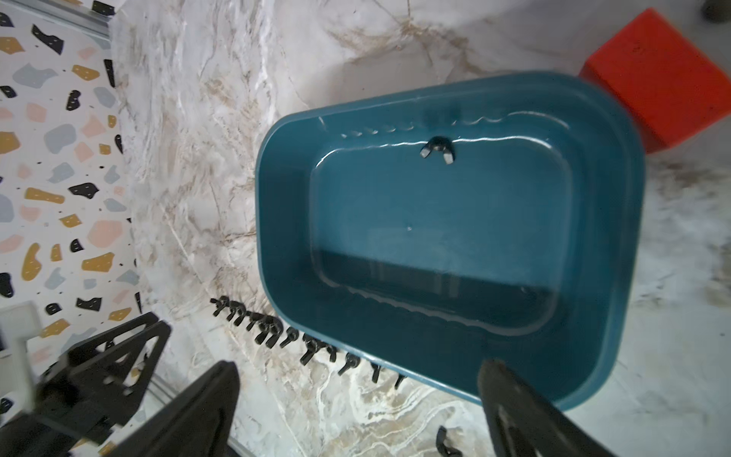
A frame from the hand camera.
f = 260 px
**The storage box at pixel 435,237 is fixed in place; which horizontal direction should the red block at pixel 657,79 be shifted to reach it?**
left

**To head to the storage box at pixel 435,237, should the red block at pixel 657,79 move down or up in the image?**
down

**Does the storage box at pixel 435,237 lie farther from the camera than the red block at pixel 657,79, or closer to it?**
farther

